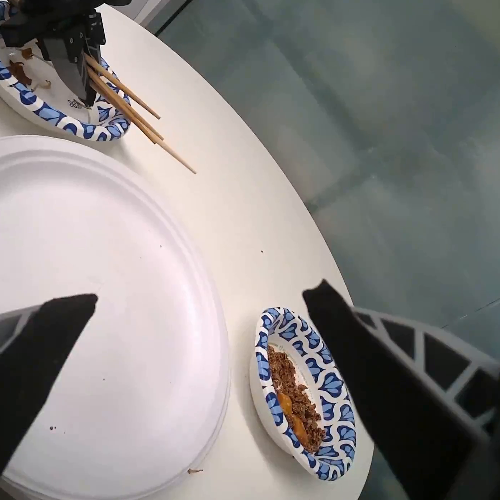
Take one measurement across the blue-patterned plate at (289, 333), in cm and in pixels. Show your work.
Actual size ~ 17.2 cm
Edges: (261, 314), (338, 478)
Size in pixels = sqrt((338 - 261)**2 + (478 - 314)**2) = 181 px
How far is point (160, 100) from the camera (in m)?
0.584
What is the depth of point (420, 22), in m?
0.844
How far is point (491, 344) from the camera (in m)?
0.713
